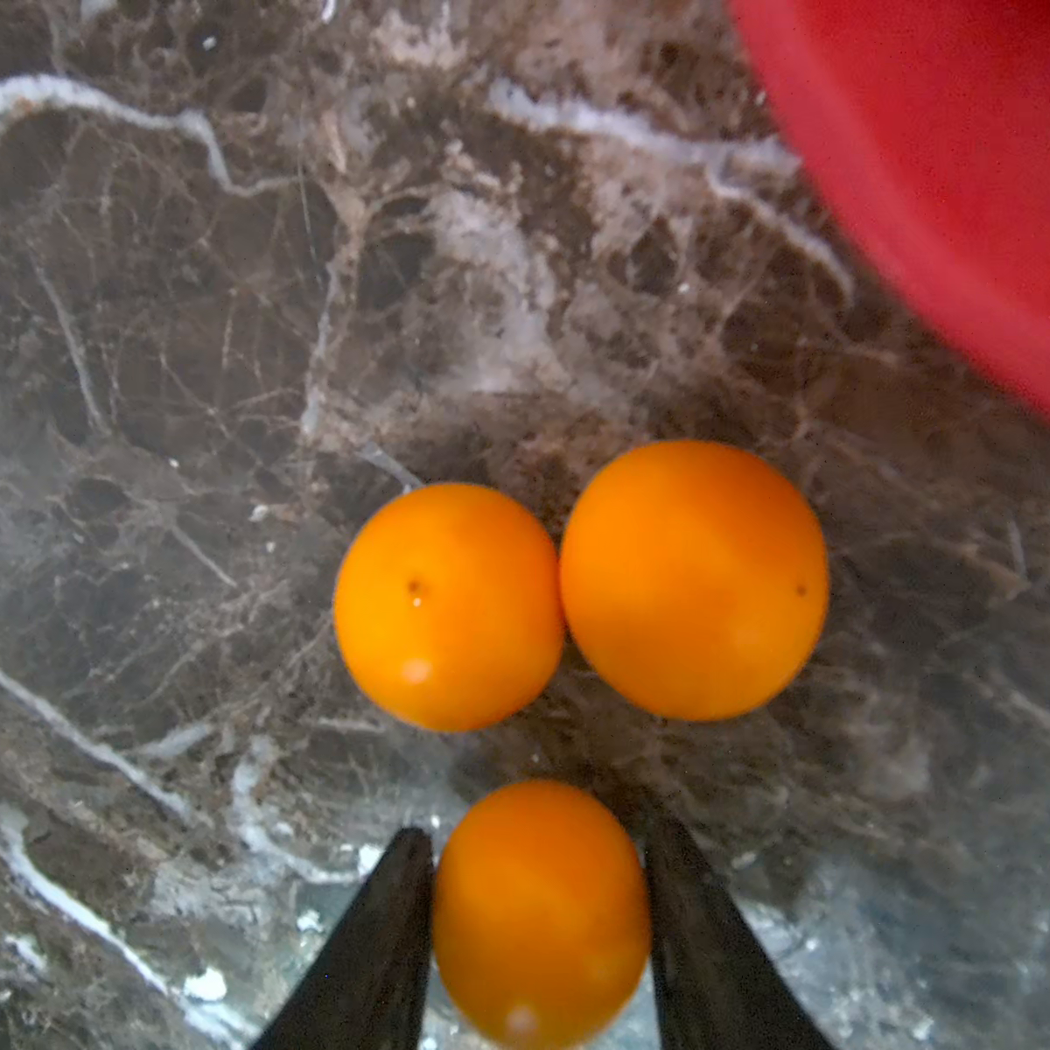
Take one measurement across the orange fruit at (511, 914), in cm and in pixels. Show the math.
Physical size ≈ 3.0 cm
Endpoints: (433, 914), (648, 914)
Apparent size = 648 - 433 = 215 px
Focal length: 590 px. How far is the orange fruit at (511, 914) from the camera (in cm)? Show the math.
Distance from the camera = focal length · physical size / apparent size = 590 · 3.0 / 215 = 8.2 cm
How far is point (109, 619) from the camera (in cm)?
12.5
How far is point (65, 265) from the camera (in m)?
0.12
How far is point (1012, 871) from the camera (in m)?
0.09
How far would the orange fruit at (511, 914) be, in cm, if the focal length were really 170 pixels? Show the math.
Distance from the camera = focal length · physical size / apparent size = 170 · 3.0 / 215 = 2.4 cm
